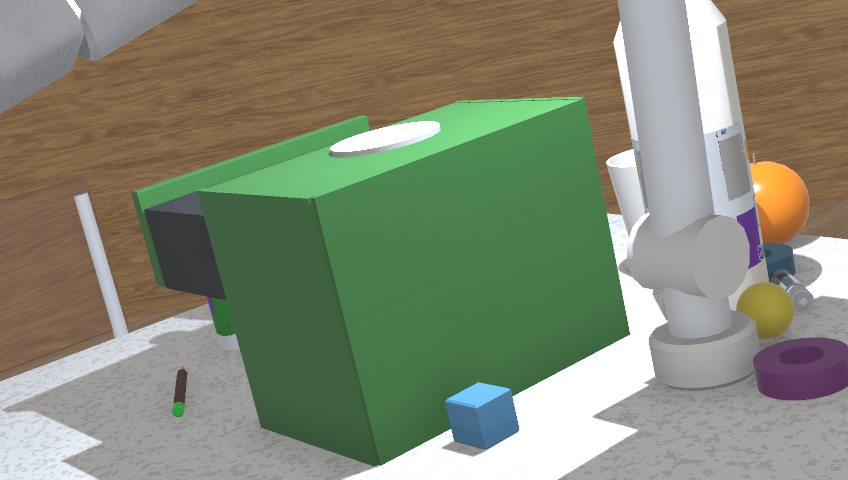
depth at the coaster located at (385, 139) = 102.9 cm
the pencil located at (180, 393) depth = 116.1 cm
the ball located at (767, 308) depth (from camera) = 98.3 cm
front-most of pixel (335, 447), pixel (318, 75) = pixel (335, 447)
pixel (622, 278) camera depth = 123.0 cm
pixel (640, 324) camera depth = 109.9 cm
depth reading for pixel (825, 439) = 82.4 cm
